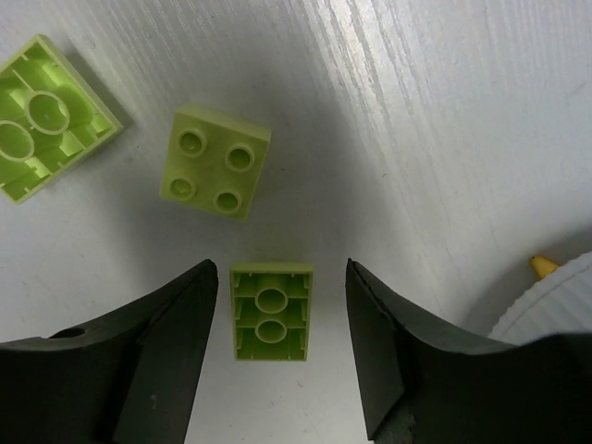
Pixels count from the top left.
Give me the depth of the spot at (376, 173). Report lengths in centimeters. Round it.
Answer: 14cm.
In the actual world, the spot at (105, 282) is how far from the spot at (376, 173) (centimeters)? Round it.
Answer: 13cm.
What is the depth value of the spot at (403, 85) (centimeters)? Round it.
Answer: 13cm.
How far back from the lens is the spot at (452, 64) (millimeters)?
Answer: 126mm.
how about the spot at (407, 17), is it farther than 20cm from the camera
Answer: No.
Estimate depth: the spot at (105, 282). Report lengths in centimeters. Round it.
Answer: 16cm.
